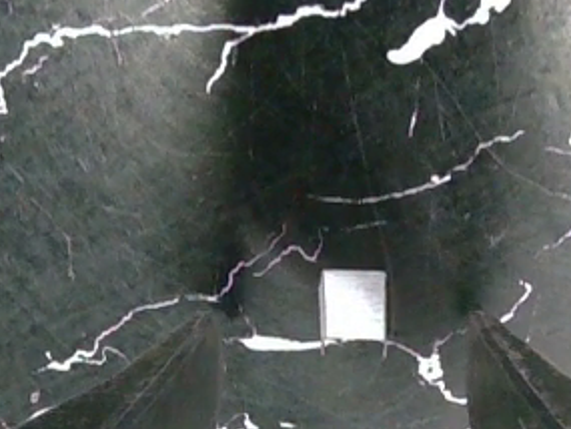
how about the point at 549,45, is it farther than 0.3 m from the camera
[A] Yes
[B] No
B
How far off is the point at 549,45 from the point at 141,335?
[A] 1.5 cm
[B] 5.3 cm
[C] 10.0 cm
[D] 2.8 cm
C
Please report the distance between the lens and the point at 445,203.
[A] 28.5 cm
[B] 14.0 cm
B
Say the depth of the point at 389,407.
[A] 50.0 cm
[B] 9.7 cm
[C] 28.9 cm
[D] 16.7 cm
D
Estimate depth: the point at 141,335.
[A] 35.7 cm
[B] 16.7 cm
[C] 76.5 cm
B
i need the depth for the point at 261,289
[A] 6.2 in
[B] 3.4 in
A
